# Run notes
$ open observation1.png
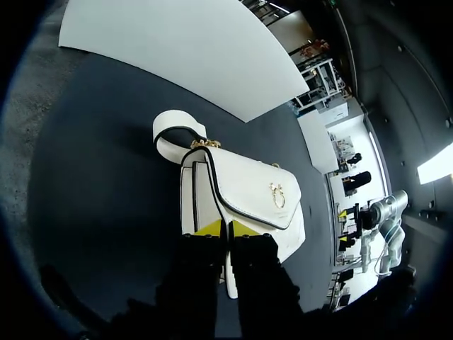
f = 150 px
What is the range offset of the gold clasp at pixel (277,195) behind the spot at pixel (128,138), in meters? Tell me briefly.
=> About 0.044 meters.
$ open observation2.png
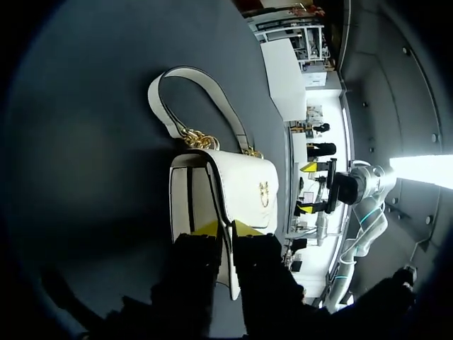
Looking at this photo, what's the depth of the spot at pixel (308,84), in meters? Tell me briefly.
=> Looks like 4.086 meters.
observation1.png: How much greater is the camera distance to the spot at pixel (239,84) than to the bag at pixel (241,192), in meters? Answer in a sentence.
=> The spot at pixel (239,84) is 0.064 meters farther back.
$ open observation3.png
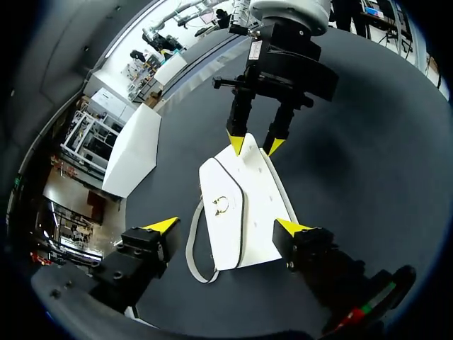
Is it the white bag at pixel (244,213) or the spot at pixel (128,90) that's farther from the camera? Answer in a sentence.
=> The spot at pixel (128,90) sits farther back.
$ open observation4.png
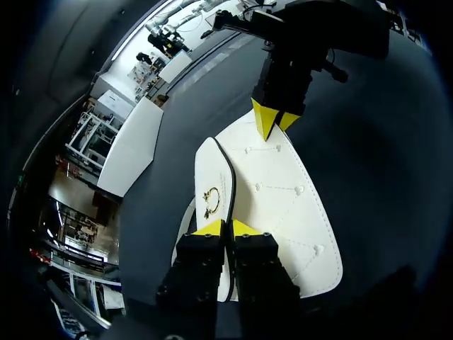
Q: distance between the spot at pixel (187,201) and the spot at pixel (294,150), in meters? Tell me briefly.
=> roughly 0.213 meters
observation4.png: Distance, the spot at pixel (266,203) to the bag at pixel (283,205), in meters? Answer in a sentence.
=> It's about 0.016 meters.
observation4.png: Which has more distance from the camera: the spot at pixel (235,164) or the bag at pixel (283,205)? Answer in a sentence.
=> The spot at pixel (235,164) lies farther out.
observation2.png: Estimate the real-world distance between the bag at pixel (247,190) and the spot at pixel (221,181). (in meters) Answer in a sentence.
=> It comes to 0.040 meters.
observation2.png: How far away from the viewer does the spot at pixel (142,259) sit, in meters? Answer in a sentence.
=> The depth is 0.094 meters.
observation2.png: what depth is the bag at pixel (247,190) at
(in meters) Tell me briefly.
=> About 0.136 meters.
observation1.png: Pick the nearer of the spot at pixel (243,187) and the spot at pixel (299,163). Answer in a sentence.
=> That would be the spot at pixel (243,187).
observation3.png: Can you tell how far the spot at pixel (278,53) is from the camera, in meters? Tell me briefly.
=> Roughly 0.093 meters.
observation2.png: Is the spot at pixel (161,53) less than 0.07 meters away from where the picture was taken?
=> no
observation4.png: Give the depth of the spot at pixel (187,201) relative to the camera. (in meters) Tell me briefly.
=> Maybe 0.269 meters.
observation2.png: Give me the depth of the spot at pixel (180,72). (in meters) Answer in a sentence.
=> I'd estimate 0.125 meters.
